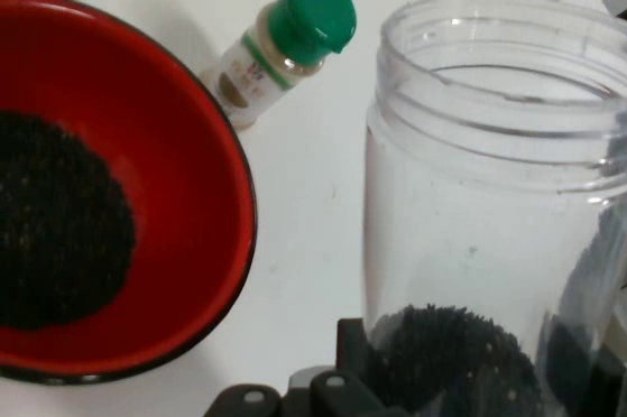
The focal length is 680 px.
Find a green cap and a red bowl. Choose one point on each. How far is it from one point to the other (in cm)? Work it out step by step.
Green cap: at (285, 49), depth ~ 32.2 cm
Red bowl: at (168, 157), depth ~ 33.0 cm
Difference across the image ~ 7.6 cm
Depth difference = 33.0 - 32.2 = 0.8 cm
Total distance = sqrt(difference across the image**2 + depth difference**2) = sqrt(7.6**2 + 0.8**2) = 7.6 cm
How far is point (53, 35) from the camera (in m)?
0.282
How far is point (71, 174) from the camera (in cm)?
32.0
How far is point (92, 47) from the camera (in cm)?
29.3
